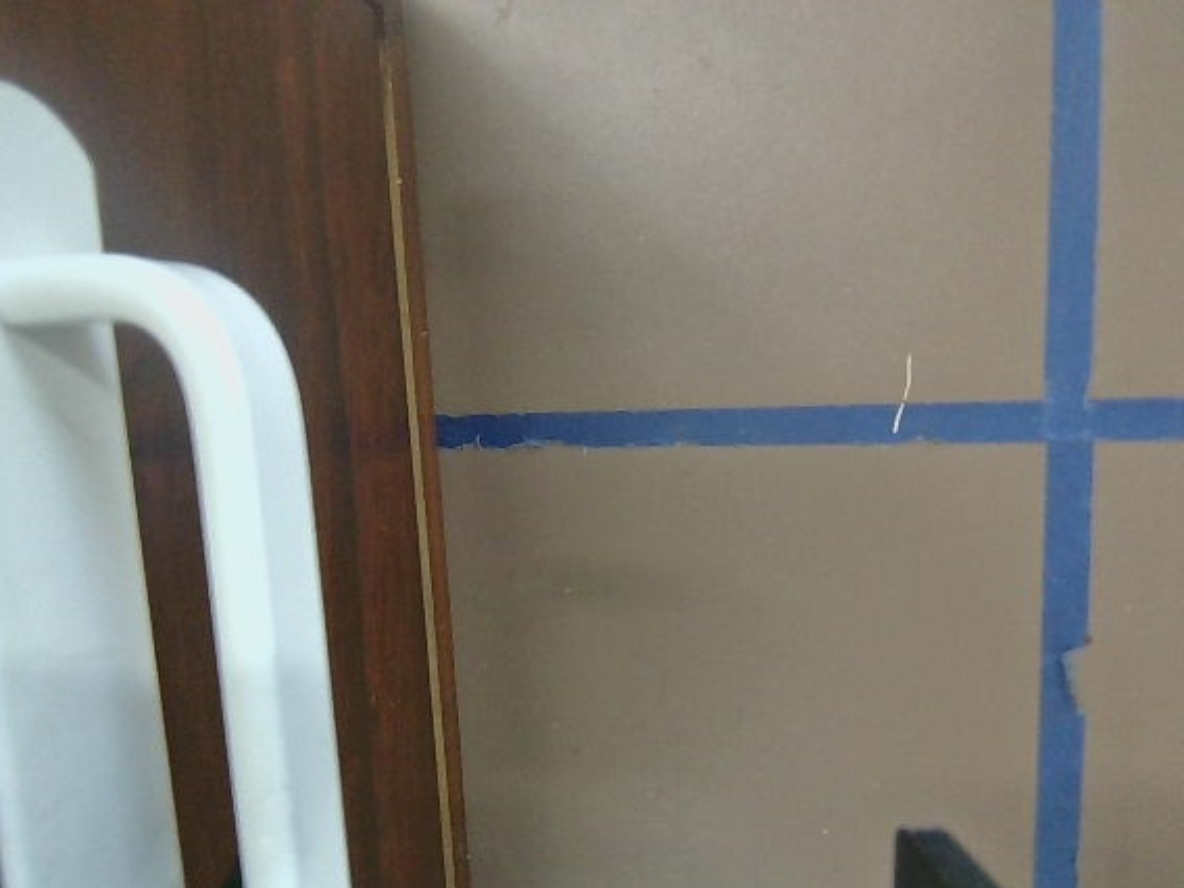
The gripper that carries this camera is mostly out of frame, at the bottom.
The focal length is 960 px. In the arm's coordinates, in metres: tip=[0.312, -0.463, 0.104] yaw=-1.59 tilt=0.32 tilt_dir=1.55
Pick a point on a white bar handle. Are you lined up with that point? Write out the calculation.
White bar handle: pixel (217, 338)
Spot straight below the gripper: (692, 678)
Gap right in the picture: about -0.033 m
Gap up in the picture: about 0.083 m
Picture right, in the arm's axes = (cos(yaw), sin(yaw)) = (cos(-1.59), sin(-1.59)) = (-0.019, -1.000)
Picture up, in the arm's axes = (-sin(yaw), cos(yaw)) = (1.000, -0.019)
Move = gap right * picture right + gap up * picture up = -0.033 * (-0.019, -1.000) + 0.083 * (1.000, -0.019) = (0.084, 0.031) m
New position = tip + move = (0.312, -0.463) + (0.084, 0.031) = (0.396, -0.432) m
Length of the move = sqrt(0.084^2 + 0.031^2) = 0.090 m
Lined up (within 0.02 m)? 0.090 >= 0.02, so no
